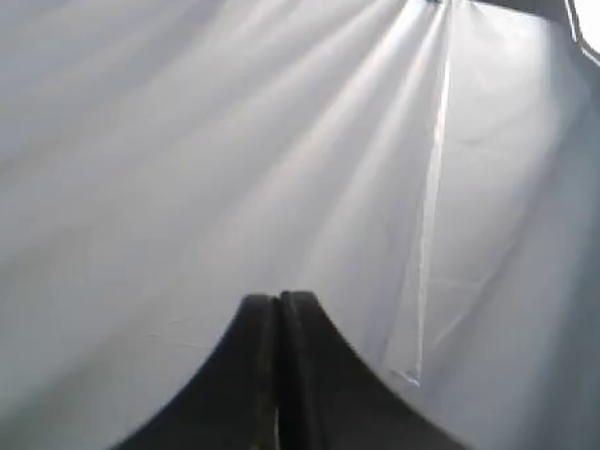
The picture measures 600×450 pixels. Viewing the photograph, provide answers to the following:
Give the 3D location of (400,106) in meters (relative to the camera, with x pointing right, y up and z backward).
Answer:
(0.179, 0.213, -1.179)

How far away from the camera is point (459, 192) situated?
4.002ft

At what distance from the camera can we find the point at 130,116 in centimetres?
100.9

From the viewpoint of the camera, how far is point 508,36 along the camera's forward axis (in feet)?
4.237

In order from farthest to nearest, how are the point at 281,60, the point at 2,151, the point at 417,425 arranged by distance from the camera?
the point at 281,60
the point at 2,151
the point at 417,425

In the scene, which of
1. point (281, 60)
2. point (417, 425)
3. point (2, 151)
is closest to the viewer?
point (417, 425)

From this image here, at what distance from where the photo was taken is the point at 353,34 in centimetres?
114.2

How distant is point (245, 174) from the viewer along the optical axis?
108.4cm

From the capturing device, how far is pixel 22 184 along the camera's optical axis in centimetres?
95.2

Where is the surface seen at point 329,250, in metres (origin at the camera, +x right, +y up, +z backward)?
(0.050, -0.043, -1.138)

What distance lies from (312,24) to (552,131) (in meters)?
0.525

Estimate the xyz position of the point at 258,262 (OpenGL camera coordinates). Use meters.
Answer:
(-0.069, -0.062, -1.097)

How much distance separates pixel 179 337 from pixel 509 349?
24.38 inches

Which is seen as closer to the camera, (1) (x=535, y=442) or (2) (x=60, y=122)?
(2) (x=60, y=122)

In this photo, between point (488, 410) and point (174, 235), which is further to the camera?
point (488, 410)

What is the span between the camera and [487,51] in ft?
4.167

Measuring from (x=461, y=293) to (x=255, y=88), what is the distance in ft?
1.723

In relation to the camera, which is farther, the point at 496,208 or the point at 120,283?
the point at 496,208

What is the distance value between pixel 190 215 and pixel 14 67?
34.1 centimetres

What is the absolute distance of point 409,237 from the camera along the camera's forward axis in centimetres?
118.4

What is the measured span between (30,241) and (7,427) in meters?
0.274

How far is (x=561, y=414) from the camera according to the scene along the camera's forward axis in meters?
1.306

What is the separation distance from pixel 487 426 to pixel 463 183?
1.470 ft
